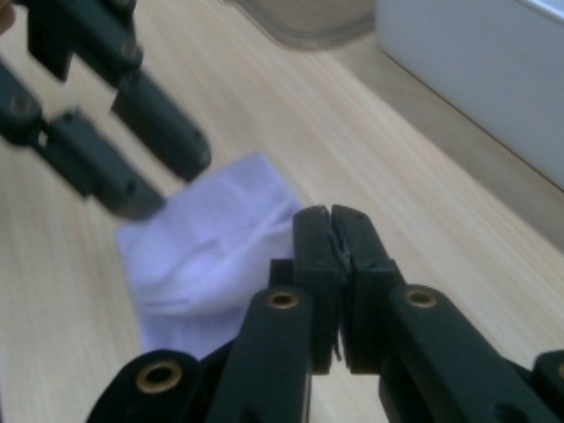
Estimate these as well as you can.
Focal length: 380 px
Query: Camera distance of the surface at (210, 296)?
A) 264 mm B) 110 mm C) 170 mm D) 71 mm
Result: C) 170 mm
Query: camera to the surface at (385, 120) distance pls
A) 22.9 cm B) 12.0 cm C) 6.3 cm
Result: A) 22.9 cm
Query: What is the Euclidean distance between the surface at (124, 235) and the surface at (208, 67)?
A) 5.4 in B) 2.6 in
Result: A) 5.4 in
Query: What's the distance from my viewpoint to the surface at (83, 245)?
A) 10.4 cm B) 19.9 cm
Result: B) 19.9 cm
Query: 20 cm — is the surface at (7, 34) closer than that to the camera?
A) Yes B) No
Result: B) No
